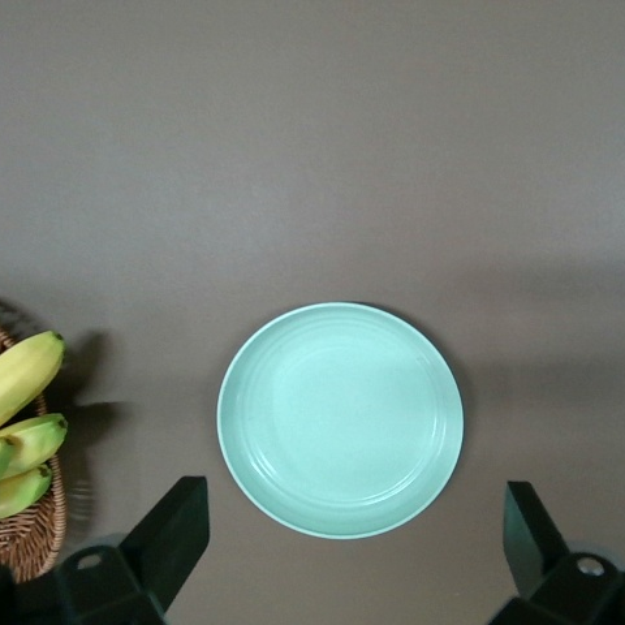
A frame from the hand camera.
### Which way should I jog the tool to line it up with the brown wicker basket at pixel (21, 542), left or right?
left

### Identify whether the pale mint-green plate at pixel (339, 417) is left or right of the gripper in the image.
left

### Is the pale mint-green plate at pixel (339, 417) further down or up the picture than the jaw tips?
up

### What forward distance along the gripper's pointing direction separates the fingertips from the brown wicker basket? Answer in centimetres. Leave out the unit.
26.5

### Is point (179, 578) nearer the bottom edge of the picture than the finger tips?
yes

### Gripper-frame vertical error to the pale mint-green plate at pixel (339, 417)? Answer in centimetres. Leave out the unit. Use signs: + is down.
4.5

